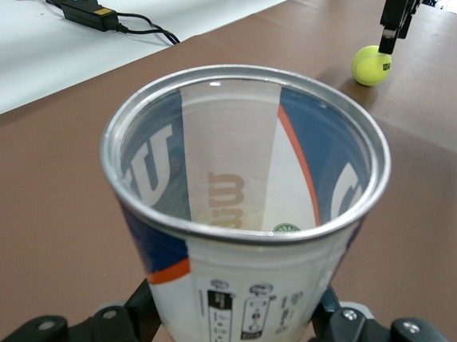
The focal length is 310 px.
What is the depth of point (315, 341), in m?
0.089
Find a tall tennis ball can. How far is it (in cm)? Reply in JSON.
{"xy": [247, 172], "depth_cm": 15.5}
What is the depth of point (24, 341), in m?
0.094
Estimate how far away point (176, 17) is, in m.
0.710
